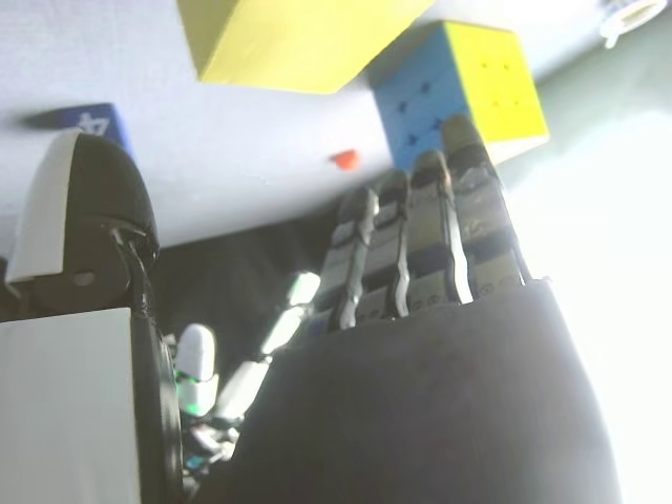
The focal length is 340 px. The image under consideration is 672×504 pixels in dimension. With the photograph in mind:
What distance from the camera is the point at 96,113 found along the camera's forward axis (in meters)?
0.177

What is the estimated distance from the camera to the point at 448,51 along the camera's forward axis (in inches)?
9.03
